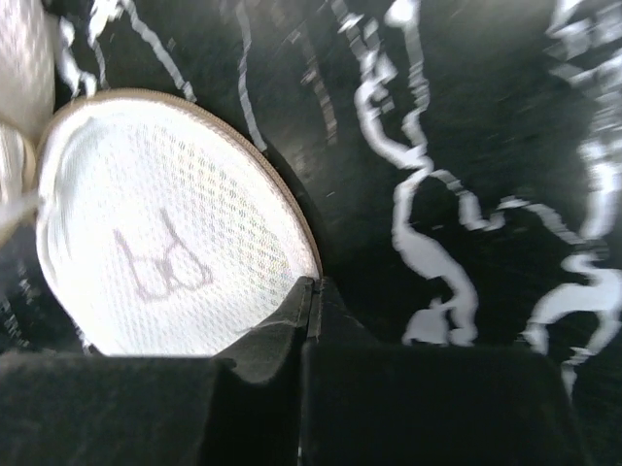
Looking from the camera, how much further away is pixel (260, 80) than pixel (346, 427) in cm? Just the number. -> 10.6
